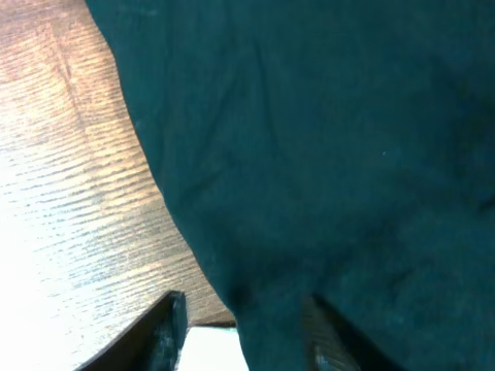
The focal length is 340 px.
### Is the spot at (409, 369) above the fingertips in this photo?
No.

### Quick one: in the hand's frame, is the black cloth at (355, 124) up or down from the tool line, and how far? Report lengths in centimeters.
Go 3cm up.

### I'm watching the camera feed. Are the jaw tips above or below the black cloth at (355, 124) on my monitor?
In the photo, the jaw tips are below the black cloth at (355, 124).

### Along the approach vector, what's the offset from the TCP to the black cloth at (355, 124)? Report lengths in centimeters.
Estimated 8cm.

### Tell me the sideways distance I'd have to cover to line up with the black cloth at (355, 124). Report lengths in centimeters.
My estimate is 5cm right.

